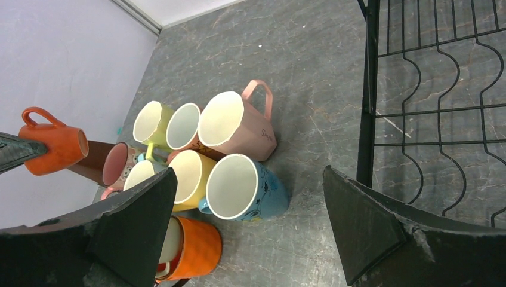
If the orange mug seen at column 64, row 140 were slid straight toward the blue cup seen at column 233, row 194, would it move right or left across the image?
right
Should I tell a person facing the camera to turn to their left from the orange mug seen at column 64, row 140 to find the blue cup seen at column 233, row 194?
yes
